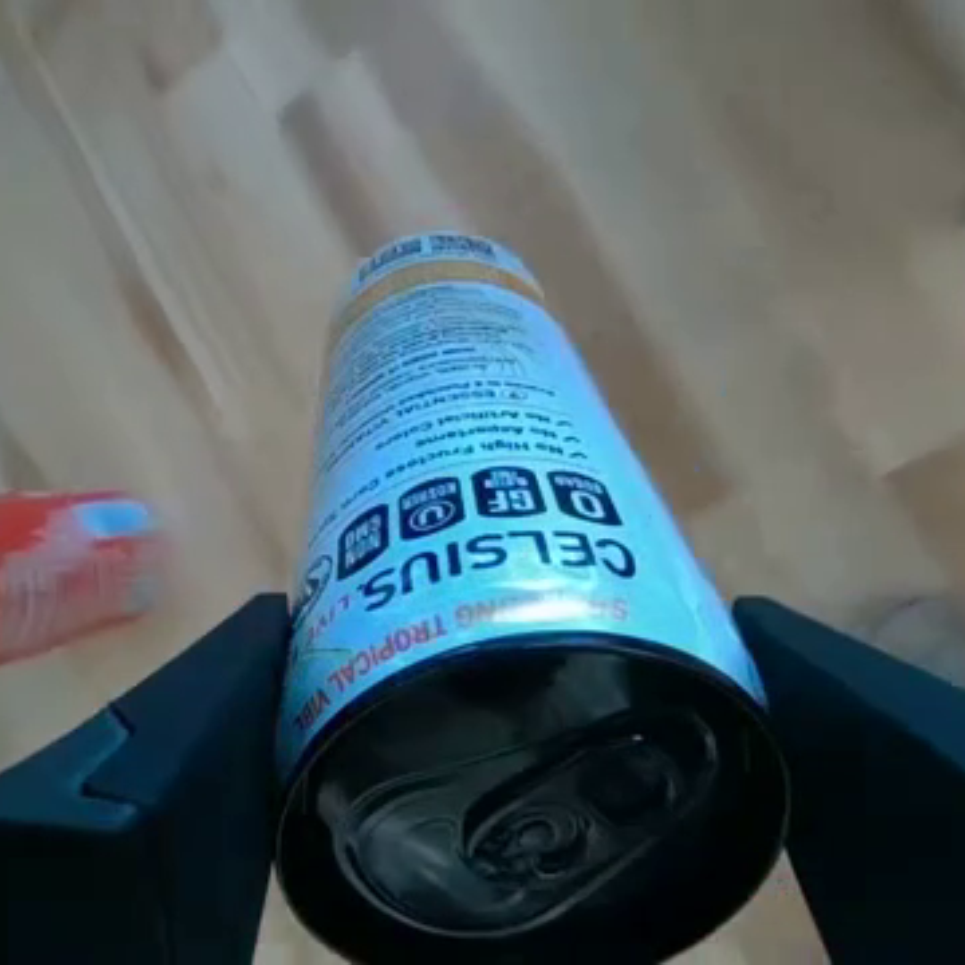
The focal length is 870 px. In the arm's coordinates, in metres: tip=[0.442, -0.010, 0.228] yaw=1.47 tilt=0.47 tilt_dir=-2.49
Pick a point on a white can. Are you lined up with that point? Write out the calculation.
White can: pixel (524, 679)
Spot straight below the gripper: (536, 632)
Error right in the image ≈ 0.006 m
Error up in the image ≈ 0.001 m
Image right, in the arm's axes = (cos(yaw), sin(yaw)) = (cos(1.47), sin(1.47)) = (0.101, 0.995)
Image up, in the arm's axes = (-sin(yaw), cos(yaw)) = (-0.995, 0.101)
Move = error right * image right + error up * image up = 0.006 * (0.101, 0.995) + 0.001 * (-0.995, 0.101) = (0.000, 0.006) m
New position = tip + move = (0.442, -0.010) + (0.000, 0.006) = (0.442, -0.004) m
Length of the move = sqrt(0.000^2 + 0.006^2) = 0.006 m
Lined up (within 0.02 m)? 0.006 < 0.02, so yes
